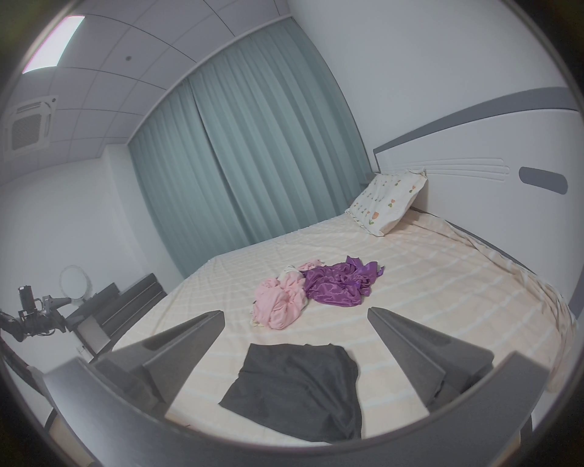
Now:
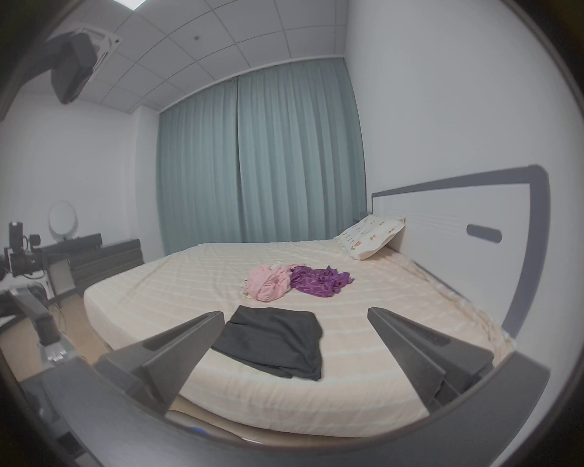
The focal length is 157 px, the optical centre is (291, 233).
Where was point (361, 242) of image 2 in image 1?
[379, 212]
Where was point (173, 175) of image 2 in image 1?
[162, 200]
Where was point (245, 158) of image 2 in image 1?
[224, 156]
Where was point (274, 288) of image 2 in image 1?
[287, 310]
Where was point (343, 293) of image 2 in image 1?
[376, 293]
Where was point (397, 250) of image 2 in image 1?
[424, 210]
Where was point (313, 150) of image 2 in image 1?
[292, 122]
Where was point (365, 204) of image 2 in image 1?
[368, 162]
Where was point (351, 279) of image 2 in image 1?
[381, 268]
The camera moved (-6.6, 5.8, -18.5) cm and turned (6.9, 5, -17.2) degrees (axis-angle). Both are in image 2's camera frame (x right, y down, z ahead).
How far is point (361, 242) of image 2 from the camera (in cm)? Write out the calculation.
Match in image 1: (379, 212)
Lens distortion: too large to triangulate
Depth ≈ 99.4 cm
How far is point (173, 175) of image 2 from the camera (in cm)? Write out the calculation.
Match in image 1: (162, 200)
Lens distortion: too large to triangulate
Depth ≈ 213.0 cm
